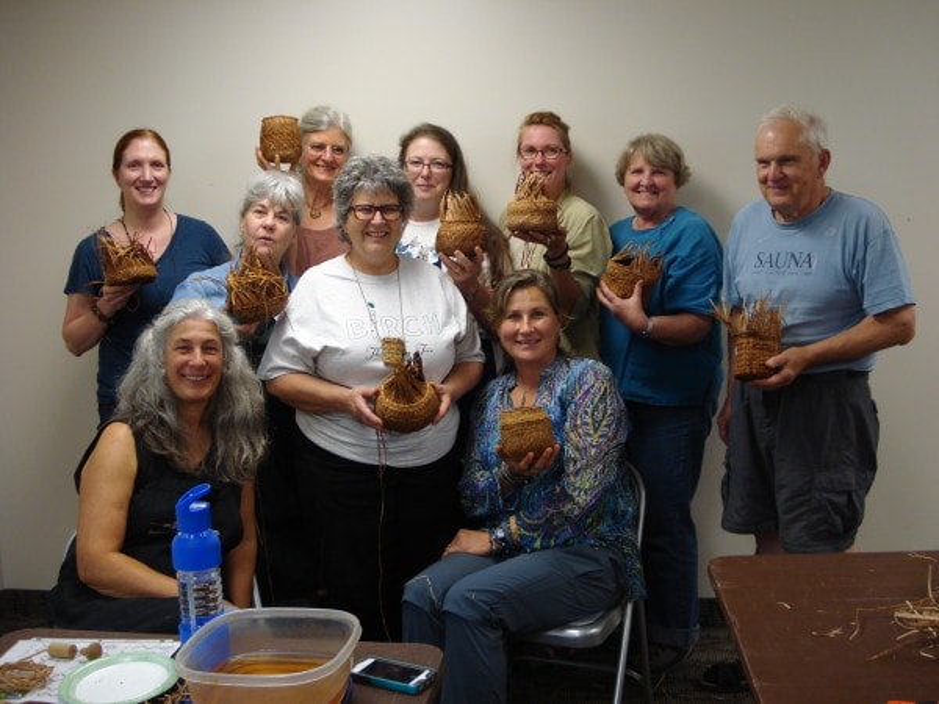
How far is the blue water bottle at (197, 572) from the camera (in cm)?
134.6
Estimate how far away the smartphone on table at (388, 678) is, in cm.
135.6
